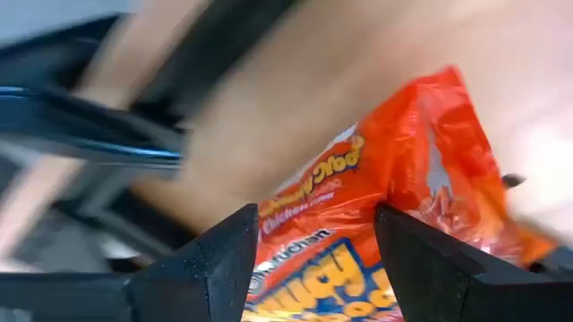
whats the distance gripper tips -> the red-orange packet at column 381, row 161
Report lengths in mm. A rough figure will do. approximately 31 mm
